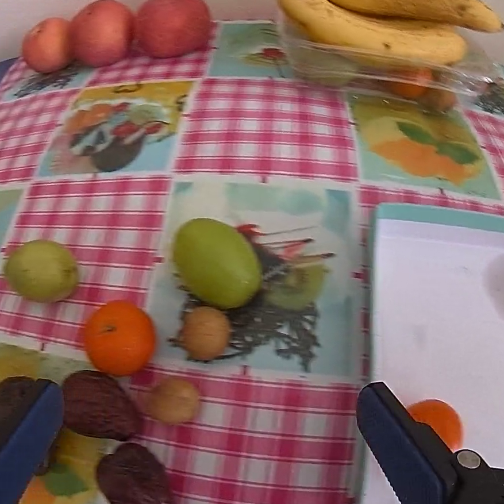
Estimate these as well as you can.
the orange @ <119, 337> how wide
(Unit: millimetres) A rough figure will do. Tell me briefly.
Approximately 37 mm.
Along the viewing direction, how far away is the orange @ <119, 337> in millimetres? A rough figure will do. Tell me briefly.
It's roughly 162 mm from the lens.
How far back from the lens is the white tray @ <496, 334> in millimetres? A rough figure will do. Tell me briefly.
Its depth is about 153 mm.
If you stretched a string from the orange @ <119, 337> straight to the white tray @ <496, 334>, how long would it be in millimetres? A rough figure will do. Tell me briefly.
Best guess: 210 mm.
